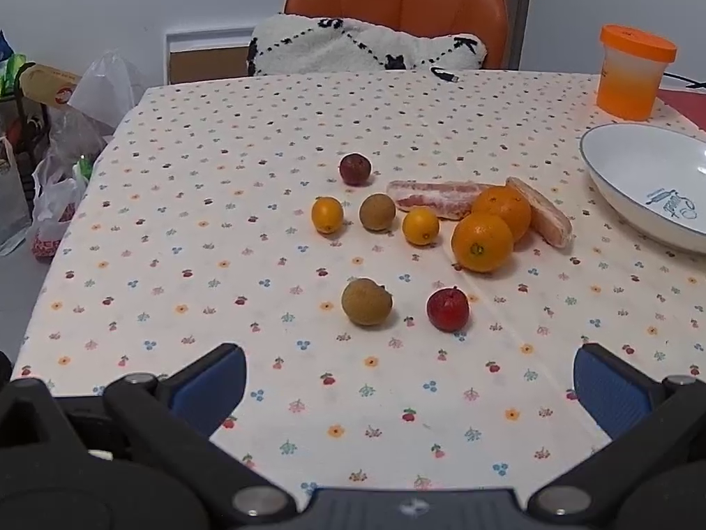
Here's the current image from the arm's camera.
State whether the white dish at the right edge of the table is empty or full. Empty
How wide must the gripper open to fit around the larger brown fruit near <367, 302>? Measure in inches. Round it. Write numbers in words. One inch.
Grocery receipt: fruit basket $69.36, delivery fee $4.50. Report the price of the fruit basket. The fruit basket costs $69.36.
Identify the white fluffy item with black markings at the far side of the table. It is a fluffy cloth or blanket draped by the chair.
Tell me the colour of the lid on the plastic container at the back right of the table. The lid is orange.
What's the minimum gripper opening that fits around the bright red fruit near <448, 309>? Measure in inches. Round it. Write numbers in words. One inch.
